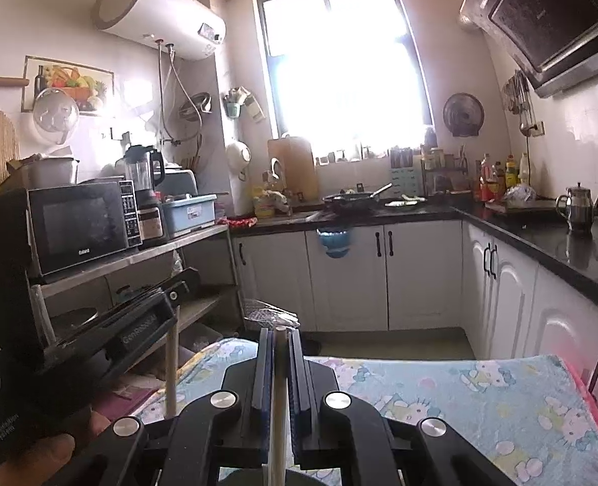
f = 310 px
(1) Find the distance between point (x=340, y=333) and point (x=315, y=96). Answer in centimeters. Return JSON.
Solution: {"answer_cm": 165.7}
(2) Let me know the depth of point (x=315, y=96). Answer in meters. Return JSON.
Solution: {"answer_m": 2.124}
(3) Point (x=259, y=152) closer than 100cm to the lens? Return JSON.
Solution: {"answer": false}
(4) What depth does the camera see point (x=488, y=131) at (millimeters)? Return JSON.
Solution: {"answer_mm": 1689}
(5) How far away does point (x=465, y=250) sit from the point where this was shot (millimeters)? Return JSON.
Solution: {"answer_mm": 1375}
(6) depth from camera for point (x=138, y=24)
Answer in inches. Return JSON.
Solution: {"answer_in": 45.2}
